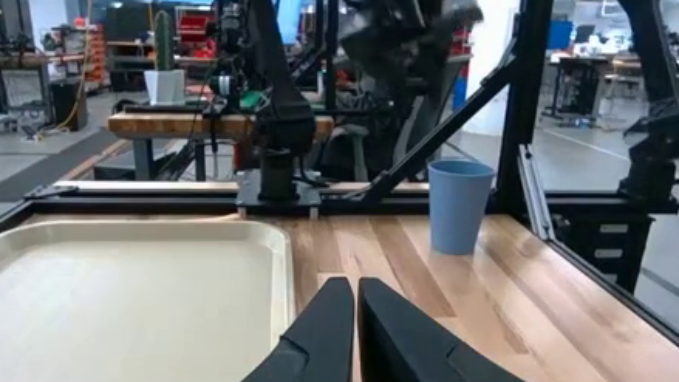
Query: To get the cup more centred, should the arm rotate the camera a bit left?
Result: no
Query: To slide the tray near [92, 310] toward the centre of the photo, which side of it should you push on, left or right?
Result: left
